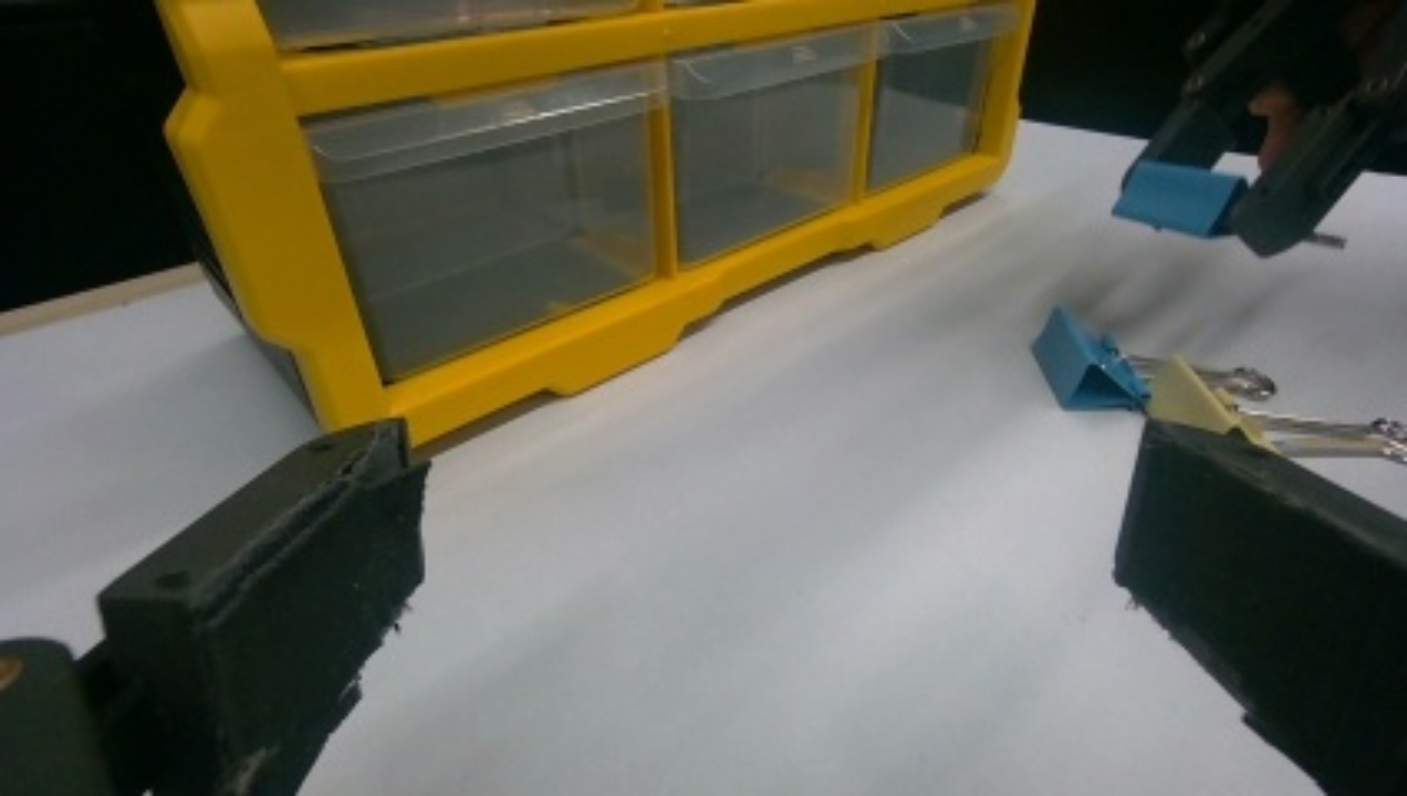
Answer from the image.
Operator: If a curtain were drawn across the photo starting from the right edge, would the blue clip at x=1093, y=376 be hidden before the centre is?
Robot: yes
Operator: Suppose a robot drags the blue clip a little to the left. Relative to the image, is that away from the centre or toward the centre?
Robot: toward the centre
